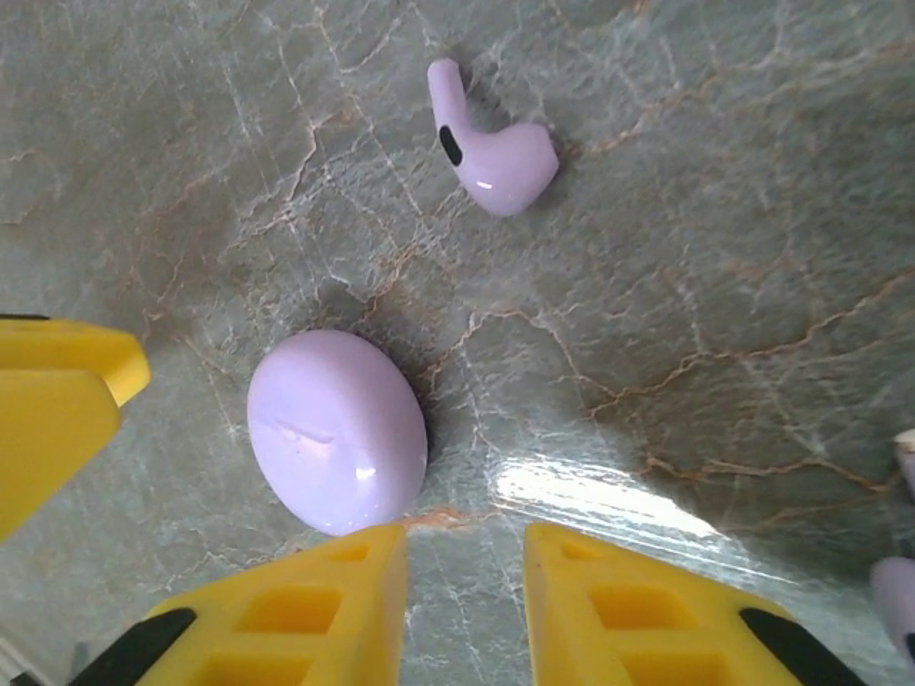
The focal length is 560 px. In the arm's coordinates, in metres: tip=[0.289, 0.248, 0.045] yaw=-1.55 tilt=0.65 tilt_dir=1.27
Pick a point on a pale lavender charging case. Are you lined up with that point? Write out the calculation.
Pale lavender charging case: pixel (335, 418)
Where the gripper would land if lowered straight down: (544, 480)
Error right in the picture ≈ -0.037 m
Error up in the picture ≈ 0.013 m
Picture right, in the arm's axes = (cos(yaw), sin(yaw)) = (cos(-1.55), sin(-1.55)) = (0.021, -1.000)
Picture up, in the arm's axes = (-sin(yaw), cos(yaw)) = (1.000, 0.021)
Move = error right · picture right + error up · picture up = -0.037 · (0.021, -1.000) + 0.013 · (1.000, 0.021) = (0.012, 0.037) m
Target = tip + move = (0.289, 0.248) + (0.012, 0.037) = (0.301, 0.285) m
Length of the move = √(0.012² + 0.037²) = 0.039 m
Lined up (within 0.02 m)? 0.039 ≥ 0.02, so no
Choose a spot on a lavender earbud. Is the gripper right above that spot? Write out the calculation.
Lavender earbud: pixel (503, 167)
Where the gripper would land if lowered straight down: (544, 480)
Error right in the picture ≈ -0.004 m
Error up in the picture ≈ 0.061 m
Picture right, in the arm's axes = (cos(yaw), sin(yaw)) = (cos(-1.55), sin(-1.55)) = (0.021, -1.000)
Picture up, in the arm's axes = (-sin(yaw), cos(yaw)) = (1.000, 0.021)
Move = error right · picture right + error up · picture up = -0.004 · (0.021, -1.000) + 0.061 · (1.000, 0.021) = (0.061, 0.005) m
Target = tip + move = (0.289, 0.248) + (0.061, 0.005) = (0.350, 0.253) m
Length of the move = √(0.061² + 0.005²) = 0.061 m
Lined up (within 0.02 m)? 0.061 ≥ 0.02, so no
